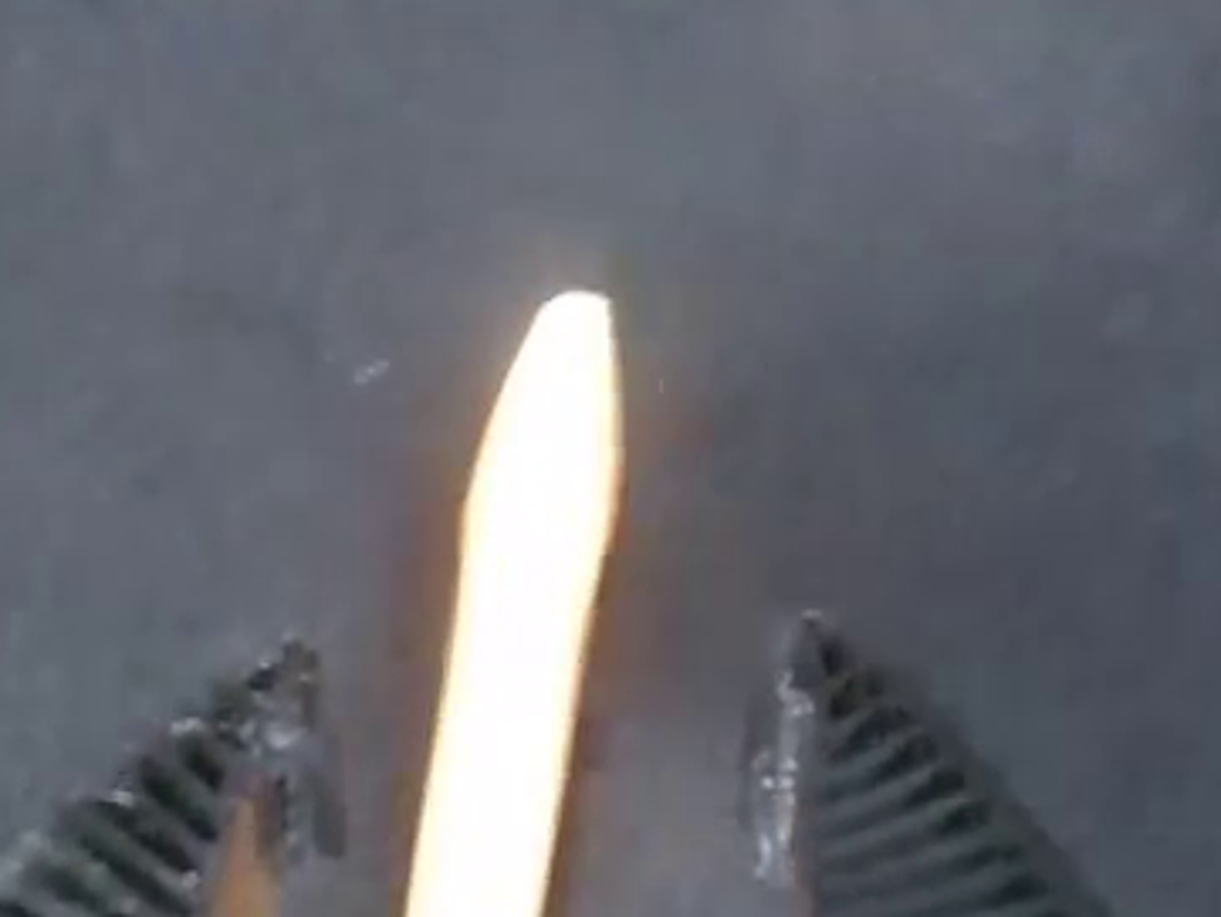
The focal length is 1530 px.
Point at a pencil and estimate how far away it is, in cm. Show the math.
Position in the image: (492, 810)
Endpoints: (424, 795), (562, 813)
Size in pixels = sqrt((562 - 424)^2 + (813 - 795)^2) = 139 px
Actual size: about 1.2 cm
Distance = focal length * actual size / size in pixels = 1530 * 1.2 / 139 = 13.2 cm
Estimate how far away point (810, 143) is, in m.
0.126
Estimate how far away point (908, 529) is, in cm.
13.7
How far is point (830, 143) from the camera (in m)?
0.126
